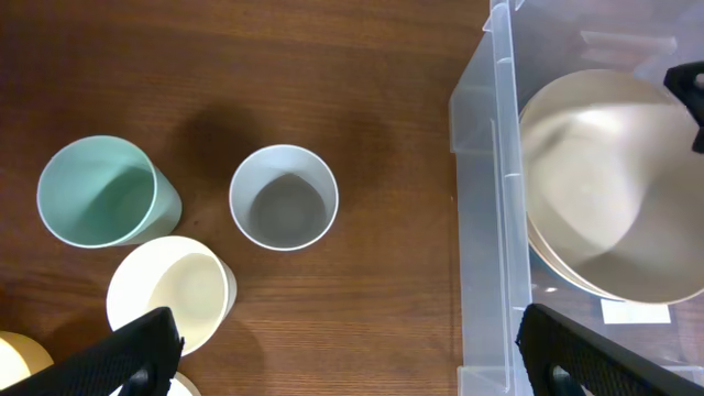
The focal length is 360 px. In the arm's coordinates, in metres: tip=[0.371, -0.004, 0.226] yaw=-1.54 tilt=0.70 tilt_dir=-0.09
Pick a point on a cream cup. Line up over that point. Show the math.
Cream cup: at (171, 288)
Where the gripper would land: (323, 297)
Gap right in the image ≈ -0.129 m
Gap up in the image ≈ 0.006 m
Image right, in the arm's axes = (cos(yaw), sin(yaw)) = (cos(-1.54), sin(-1.54)) = (0.031, -1.000)
Image up, in the arm's axes = (-sin(yaw), cos(yaw)) = (1.000, 0.031)
Move = gap right · image right + gap up · image up = -0.129 · (0.031, -1.000) + 0.006 · (1.000, 0.031) = (0.002, 0.129) m
New position = tip + move = (0.371, -0.004) + (0.002, 0.129) = (0.373, 0.125) m
Length of the move = √(0.002² + 0.129²) = 0.129 m
Lined up before the move (within 0.02 m)? 0.129 ≥ 0.02, so no
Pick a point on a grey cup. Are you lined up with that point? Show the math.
Grey cup: at (284, 198)
Where the gripper would land: (323, 297)
Gap right in the image ≈ -0.040 m
Gap up in the image ≈ 0.089 m
Image right, in the arm's axes = (cos(yaw), sin(yaw)) = (cos(-1.54), sin(-1.54)) = (0.031, -1.000)
Image up, in the arm's axes = (-sin(yaw), cos(yaw)) = (1.000, 0.031)
Move = gap right · image right + gap up · image up = -0.040 · (0.031, -1.000) + 0.089 · (1.000, 0.031) = (0.088, 0.043) m
New position = tip + move = (0.371, -0.004) + (0.088, 0.043) = (0.459, 0.039) m
Length of the move = √(0.088² + 0.043²) = 0.098 m
Lined up (within 0.02 m)? 0.098 ≥ 0.02, so no
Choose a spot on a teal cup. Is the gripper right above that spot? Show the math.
Teal cup: at (97, 193)
Where the gripper would land: (323, 297)
Gap right in the image ≈ -0.191 m
Gap up in the image ≈ 0.082 m
Image right, in the arm's axes = (cos(yaw), sin(yaw)) = (cos(-1.54), sin(-1.54)) = (0.031, -1.000)
Image up, in the arm's axes = (-sin(yaw), cos(yaw)) = (1.000, 0.031)
Move = gap right · image right + gap up · image up = -0.191 · (0.031, -1.000) + 0.082 · (1.000, 0.031) = (0.076, 0.194) m
New position = tip + move = (0.371, -0.004) + (0.076, 0.194) = (0.447, 0.190) m
Length of the move = √(0.076² + 0.194²) = 0.208 m
Lined up (within 0.02 m)? 0.208 ≥ 0.02, so no
